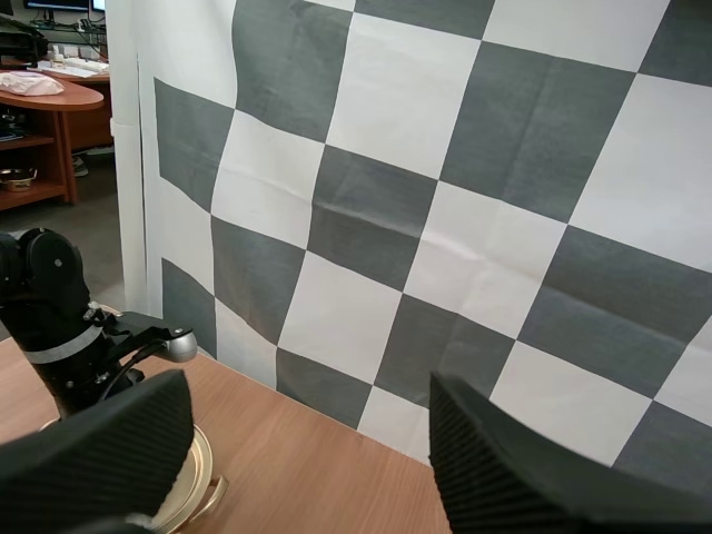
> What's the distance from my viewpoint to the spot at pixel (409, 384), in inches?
24 in
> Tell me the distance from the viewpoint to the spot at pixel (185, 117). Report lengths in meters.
0.64 m
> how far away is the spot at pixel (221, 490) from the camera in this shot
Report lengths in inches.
20 in
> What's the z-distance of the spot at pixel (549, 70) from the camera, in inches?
17 in
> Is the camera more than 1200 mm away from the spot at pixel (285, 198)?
nope
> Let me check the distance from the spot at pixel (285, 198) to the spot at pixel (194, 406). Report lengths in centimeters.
33 cm
